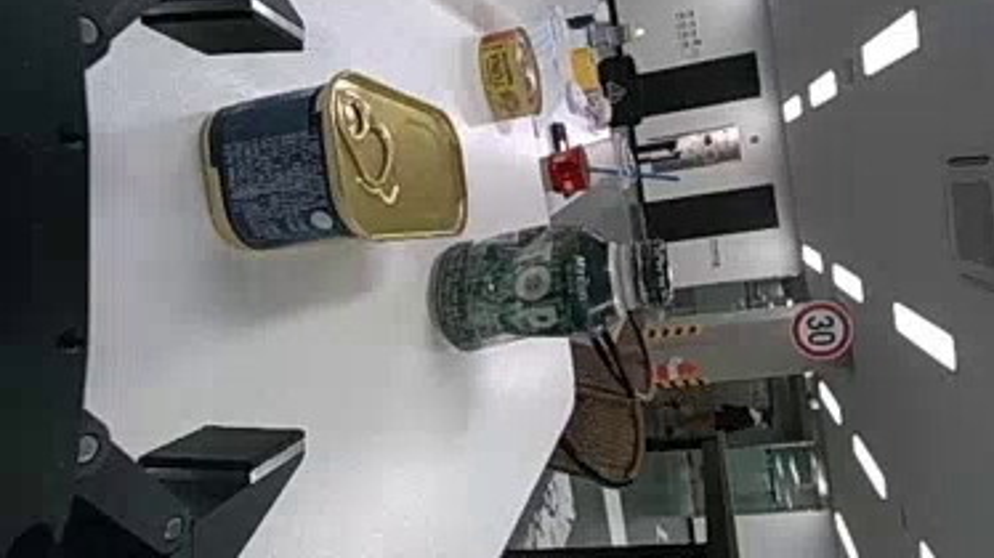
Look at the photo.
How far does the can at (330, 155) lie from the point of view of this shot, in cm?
17.4
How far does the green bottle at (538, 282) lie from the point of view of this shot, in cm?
31.0
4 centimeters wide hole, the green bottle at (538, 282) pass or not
Nope.
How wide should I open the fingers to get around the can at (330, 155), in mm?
48
